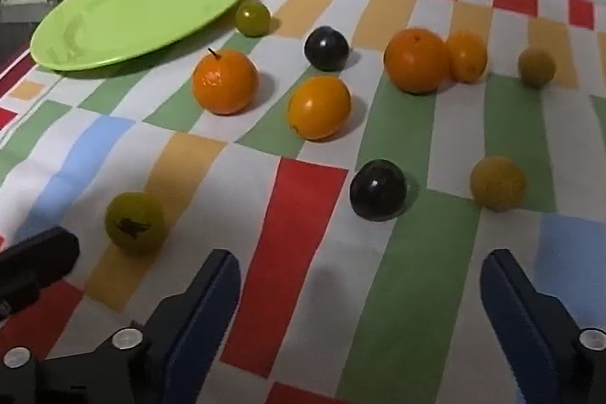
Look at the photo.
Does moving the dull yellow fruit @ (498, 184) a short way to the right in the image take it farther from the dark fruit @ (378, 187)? yes
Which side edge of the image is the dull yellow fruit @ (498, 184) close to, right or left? right
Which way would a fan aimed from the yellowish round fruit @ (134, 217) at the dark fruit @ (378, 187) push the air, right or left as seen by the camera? right
